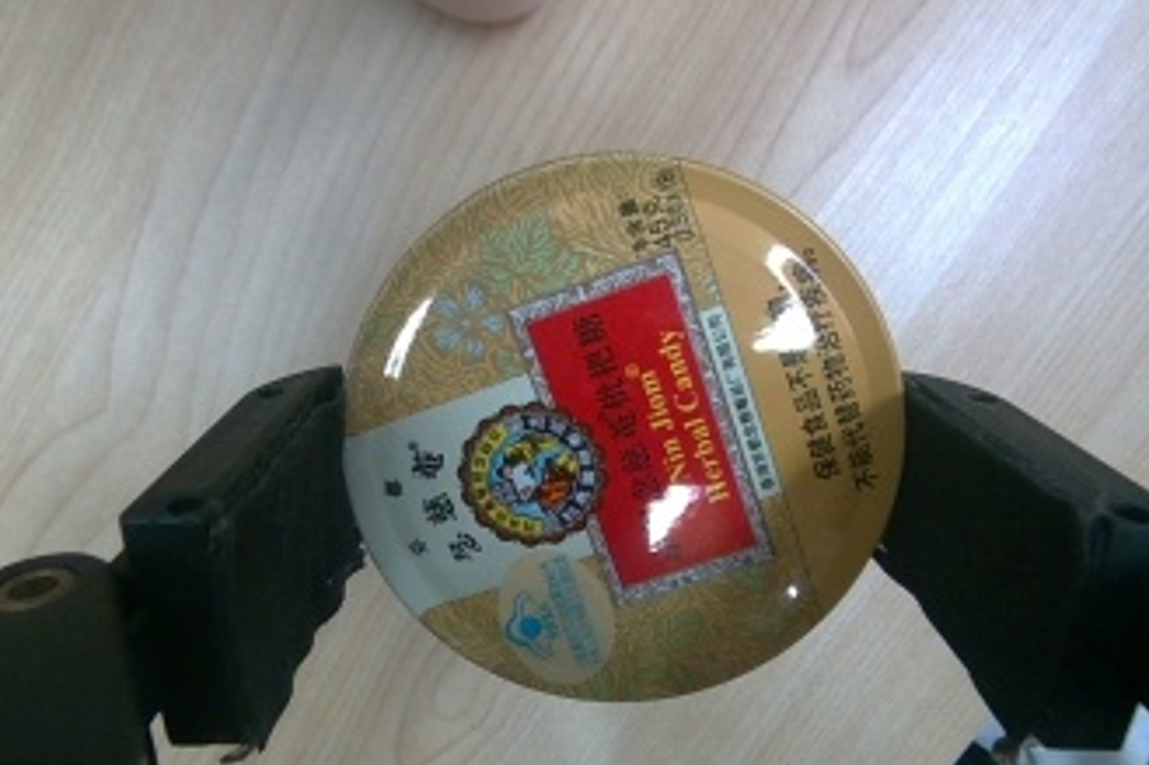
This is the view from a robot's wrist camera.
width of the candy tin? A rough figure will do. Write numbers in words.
seven centimetres

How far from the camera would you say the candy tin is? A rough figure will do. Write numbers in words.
nine centimetres

